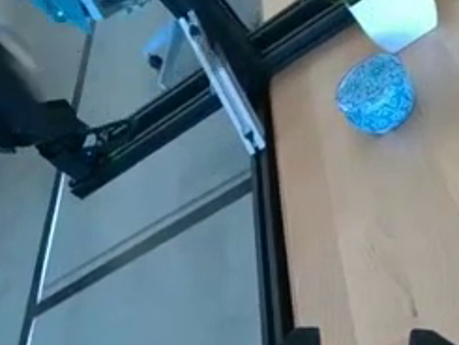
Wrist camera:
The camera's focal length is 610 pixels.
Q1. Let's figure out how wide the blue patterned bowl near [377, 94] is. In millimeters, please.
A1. About 57 millimeters

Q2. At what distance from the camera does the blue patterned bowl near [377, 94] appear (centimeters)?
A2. About 48.0 centimeters

